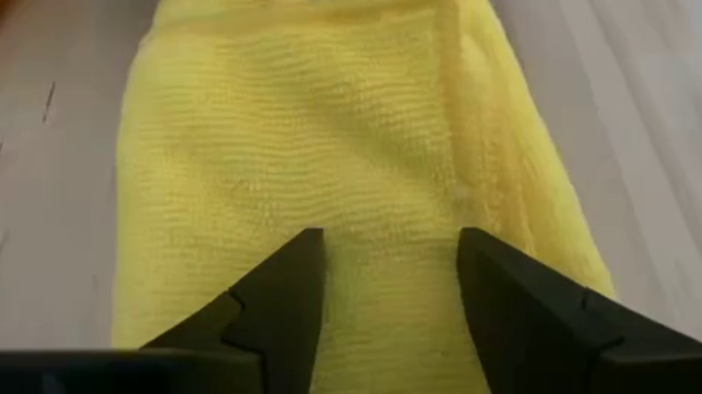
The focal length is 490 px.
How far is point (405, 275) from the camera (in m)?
0.11
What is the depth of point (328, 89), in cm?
11.5
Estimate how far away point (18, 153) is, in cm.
13.0
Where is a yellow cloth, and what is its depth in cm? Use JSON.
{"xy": [331, 113], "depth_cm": 11.5}
